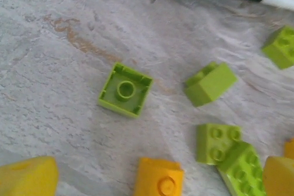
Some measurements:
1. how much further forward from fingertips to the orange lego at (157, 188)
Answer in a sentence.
Only counting the approach direction, the orange lego at (157, 188) is forward of the fingertip plane by 39 mm.
